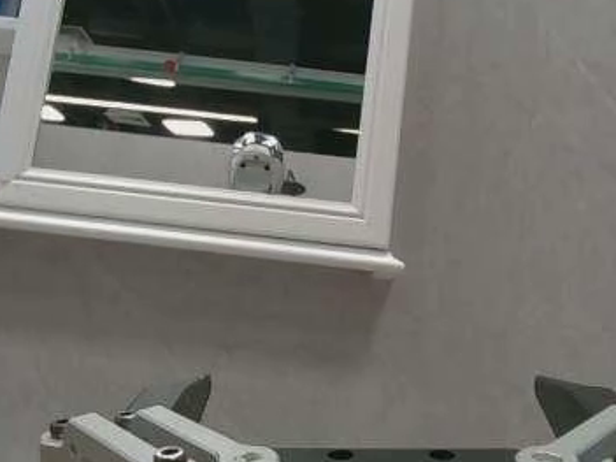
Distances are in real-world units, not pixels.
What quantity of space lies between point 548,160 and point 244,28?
1.432 ft

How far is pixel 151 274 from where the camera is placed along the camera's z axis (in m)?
0.91

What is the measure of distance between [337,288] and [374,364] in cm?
10.8

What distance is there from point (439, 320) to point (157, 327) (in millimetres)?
367

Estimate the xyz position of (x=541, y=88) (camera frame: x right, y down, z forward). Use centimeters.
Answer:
(32.1, -19.5, 92.8)

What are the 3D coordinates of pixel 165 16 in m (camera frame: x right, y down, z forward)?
(-0.177, -0.267, 0.861)

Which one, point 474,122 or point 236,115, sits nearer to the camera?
point 236,115

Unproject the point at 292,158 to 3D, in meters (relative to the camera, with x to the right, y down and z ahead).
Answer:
(-0.019, -0.086, 0.833)

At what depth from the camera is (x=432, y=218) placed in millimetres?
907

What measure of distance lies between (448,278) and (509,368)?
140 mm

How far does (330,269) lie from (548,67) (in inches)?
16.19

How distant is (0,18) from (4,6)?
2.63 inches

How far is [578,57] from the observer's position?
93.2 centimetres

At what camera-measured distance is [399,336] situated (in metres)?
0.89

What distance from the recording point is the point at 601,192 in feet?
2.96

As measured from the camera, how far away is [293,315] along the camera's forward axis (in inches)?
35.18

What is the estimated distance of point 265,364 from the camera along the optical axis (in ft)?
2.91

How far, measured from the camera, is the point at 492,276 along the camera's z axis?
0.89 m

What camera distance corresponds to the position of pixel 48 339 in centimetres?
90.1
